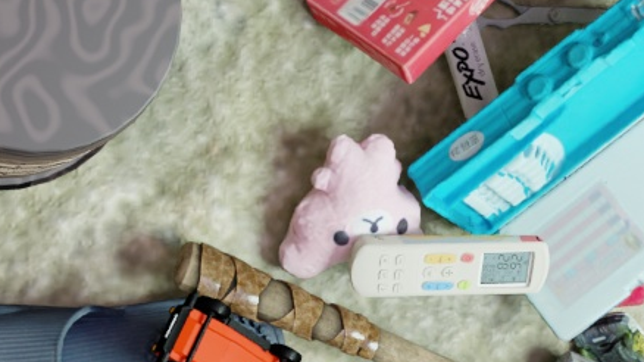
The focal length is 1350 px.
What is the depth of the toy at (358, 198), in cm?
84.8
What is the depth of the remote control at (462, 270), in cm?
84.0
